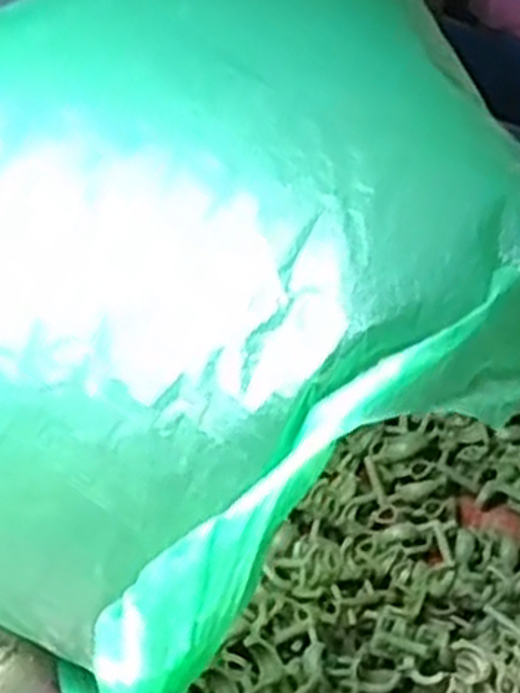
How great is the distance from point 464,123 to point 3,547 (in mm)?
198

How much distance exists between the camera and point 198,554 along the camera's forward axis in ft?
0.891

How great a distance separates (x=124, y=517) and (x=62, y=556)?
29 millimetres

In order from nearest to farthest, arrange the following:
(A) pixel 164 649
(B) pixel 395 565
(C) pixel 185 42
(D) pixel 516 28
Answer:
(A) pixel 164 649 < (C) pixel 185 42 < (B) pixel 395 565 < (D) pixel 516 28

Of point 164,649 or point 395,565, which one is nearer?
point 164,649

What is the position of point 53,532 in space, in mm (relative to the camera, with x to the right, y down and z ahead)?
(-60, 55, 305)

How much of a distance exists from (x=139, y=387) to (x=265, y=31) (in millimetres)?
127

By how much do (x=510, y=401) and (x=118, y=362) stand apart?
11.3cm

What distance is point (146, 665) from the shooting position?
0.272 m

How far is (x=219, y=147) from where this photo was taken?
0.305m

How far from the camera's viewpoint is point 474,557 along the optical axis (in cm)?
41.0

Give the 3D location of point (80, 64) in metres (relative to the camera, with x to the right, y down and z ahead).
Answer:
(-0.054, -0.085, 0.330)

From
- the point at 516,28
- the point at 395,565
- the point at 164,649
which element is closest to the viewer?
the point at 164,649

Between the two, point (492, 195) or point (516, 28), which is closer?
point (492, 195)

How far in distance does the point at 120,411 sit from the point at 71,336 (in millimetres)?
25

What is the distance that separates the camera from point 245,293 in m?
0.285

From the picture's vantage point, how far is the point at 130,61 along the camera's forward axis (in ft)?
1.084

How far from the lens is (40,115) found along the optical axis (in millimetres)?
314

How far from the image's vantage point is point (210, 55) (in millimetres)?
332

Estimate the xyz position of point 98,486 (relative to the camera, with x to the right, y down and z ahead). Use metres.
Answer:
(-0.046, 0.040, 0.293)

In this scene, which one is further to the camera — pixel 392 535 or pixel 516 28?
pixel 516 28

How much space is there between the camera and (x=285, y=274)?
286 mm
